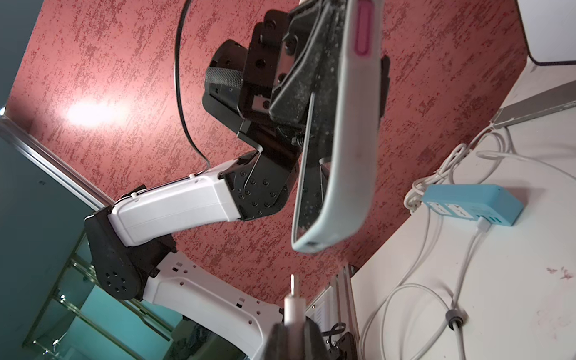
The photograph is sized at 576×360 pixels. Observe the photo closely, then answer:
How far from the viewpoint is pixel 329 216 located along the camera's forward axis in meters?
0.067

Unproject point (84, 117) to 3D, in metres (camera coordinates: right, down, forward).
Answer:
(-0.505, -0.144, 0.701)

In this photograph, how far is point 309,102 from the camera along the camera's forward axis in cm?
16.2

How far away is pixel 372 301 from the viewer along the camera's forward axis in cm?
53.0

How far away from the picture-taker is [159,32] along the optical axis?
626mm

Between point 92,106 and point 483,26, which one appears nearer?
point 483,26

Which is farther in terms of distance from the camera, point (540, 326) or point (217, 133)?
point (217, 133)

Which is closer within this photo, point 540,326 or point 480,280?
point 540,326

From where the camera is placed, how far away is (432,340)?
0.360 metres

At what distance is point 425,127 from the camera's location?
61.5 centimetres

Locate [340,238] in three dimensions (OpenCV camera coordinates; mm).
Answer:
(14, 14, 74)

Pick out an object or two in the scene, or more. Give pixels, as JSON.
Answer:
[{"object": "port", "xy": [311, 244]}, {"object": "white cable plug", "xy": [293, 306]}]

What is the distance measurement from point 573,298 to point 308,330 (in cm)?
32.0

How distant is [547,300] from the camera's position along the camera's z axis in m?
0.278

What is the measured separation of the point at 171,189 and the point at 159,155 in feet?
1.400

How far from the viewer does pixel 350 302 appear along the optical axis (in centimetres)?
58.9

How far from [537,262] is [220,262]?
0.662m

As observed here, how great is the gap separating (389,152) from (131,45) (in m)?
0.631
